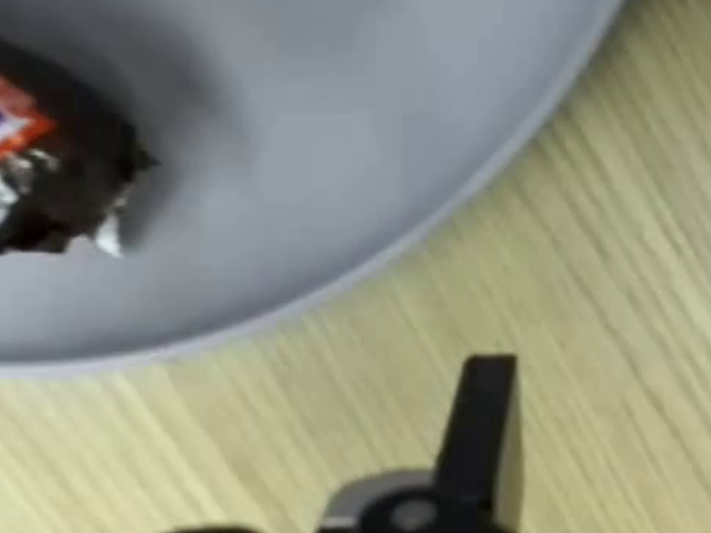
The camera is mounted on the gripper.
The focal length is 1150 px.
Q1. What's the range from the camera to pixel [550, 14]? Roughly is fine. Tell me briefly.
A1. Depth: 7 inches.

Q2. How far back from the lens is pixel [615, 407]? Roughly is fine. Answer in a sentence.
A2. I'd estimate 9 inches.

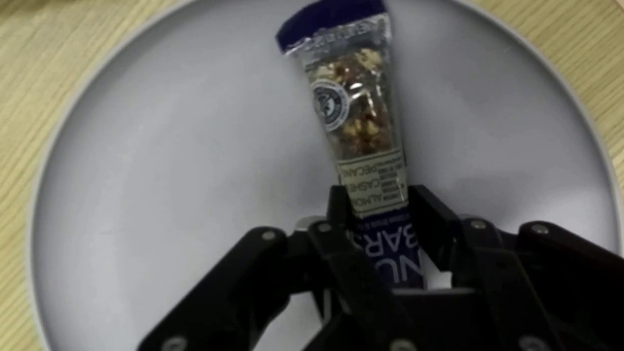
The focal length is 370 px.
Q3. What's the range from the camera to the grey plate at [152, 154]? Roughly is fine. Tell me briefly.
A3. Depth: 7 inches.

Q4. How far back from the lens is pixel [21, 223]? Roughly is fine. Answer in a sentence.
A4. I'd estimate 7 inches.

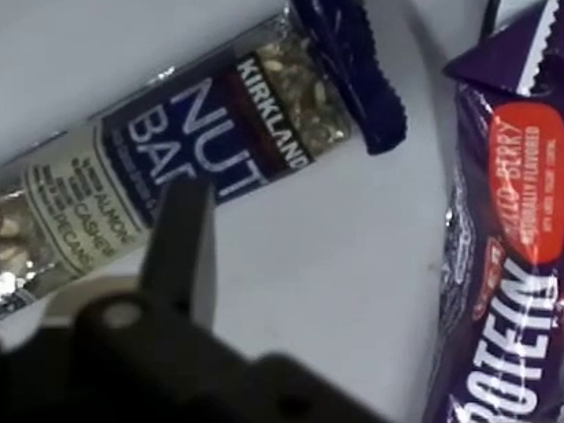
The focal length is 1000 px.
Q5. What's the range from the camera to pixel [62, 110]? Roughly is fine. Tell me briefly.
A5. Depth: 10 inches.

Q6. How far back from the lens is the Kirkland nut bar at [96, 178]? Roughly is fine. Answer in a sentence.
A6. I'd estimate 10 inches.

